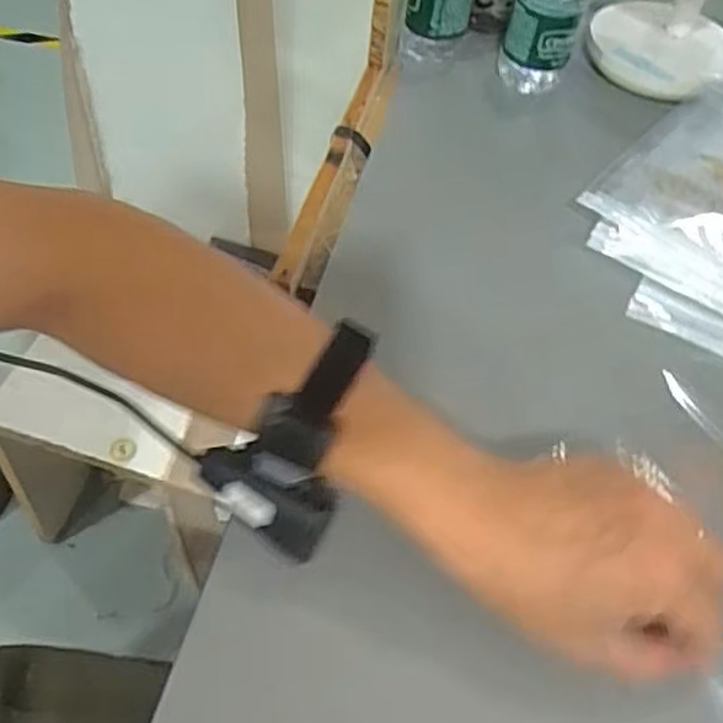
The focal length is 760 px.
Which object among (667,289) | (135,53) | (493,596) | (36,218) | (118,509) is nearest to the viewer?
(36,218)

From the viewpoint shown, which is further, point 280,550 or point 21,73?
point 21,73

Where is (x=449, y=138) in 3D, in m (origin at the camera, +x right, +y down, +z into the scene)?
(0.074, -0.188, 0.619)

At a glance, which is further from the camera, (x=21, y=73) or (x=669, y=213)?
(x=21, y=73)

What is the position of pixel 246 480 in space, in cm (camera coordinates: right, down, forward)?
(-5.6, 5.5, 38.1)

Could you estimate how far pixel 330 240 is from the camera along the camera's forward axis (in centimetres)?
54.7

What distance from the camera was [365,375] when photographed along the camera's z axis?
365 millimetres

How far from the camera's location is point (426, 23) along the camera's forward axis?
0.620 meters

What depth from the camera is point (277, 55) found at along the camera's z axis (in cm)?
78.7

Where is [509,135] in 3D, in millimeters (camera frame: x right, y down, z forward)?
(124, -189, 617)

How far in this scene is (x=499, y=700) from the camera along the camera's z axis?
1.314 feet

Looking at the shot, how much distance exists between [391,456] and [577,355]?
199 millimetres

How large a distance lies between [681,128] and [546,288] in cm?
18.2

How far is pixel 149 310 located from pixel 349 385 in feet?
0.319

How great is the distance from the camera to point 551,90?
2.093 ft

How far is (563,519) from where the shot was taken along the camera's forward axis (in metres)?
0.349

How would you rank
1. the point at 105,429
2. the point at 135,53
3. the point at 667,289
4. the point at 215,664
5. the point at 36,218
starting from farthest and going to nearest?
1. the point at 135,53
2. the point at 105,429
3. the point at 667,289
4. the point at 215,664
5. the point at 36,218

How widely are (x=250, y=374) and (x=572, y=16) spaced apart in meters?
0.418

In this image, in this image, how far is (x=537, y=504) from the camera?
13.92 inches

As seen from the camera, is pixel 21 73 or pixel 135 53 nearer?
pixel 135 53

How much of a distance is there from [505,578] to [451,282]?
24.8 centimetres

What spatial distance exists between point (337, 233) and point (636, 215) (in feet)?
0.695

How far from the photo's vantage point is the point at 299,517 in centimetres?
38.1
